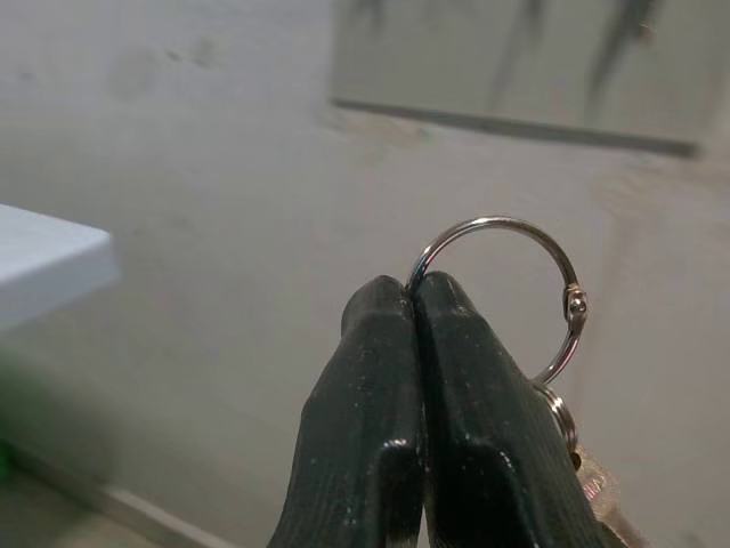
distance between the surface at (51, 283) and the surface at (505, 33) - 16in
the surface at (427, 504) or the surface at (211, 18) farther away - the surface at (211, 18)
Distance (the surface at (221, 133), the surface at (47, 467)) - 31in
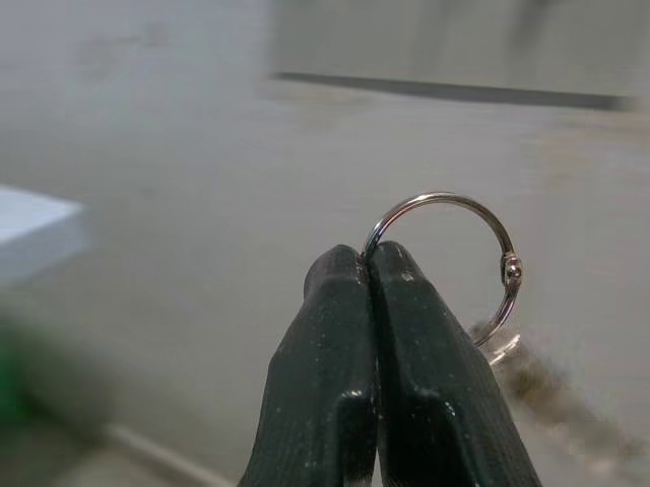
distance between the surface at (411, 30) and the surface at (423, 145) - 4in
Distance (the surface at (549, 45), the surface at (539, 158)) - 4in
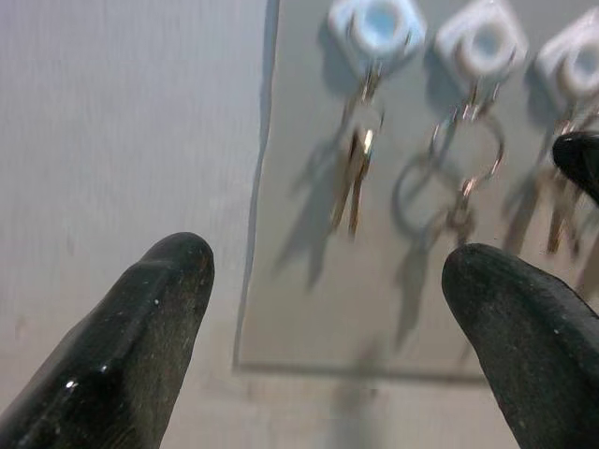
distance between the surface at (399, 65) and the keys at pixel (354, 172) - 2in
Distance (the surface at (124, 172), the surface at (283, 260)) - 4in
